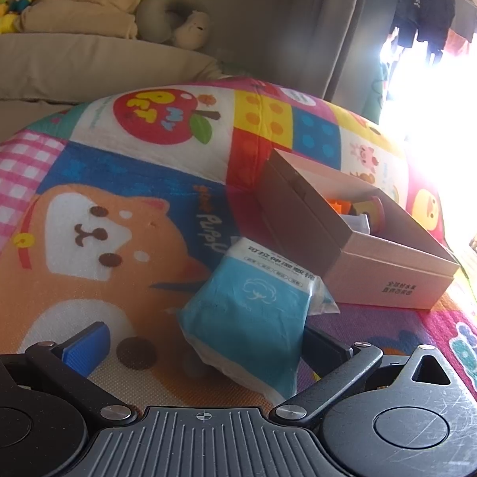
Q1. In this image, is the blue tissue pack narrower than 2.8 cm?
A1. No

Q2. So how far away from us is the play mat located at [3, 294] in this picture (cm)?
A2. 15.1

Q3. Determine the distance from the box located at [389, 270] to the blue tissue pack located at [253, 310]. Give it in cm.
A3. 15.7

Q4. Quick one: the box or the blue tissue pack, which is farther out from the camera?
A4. box

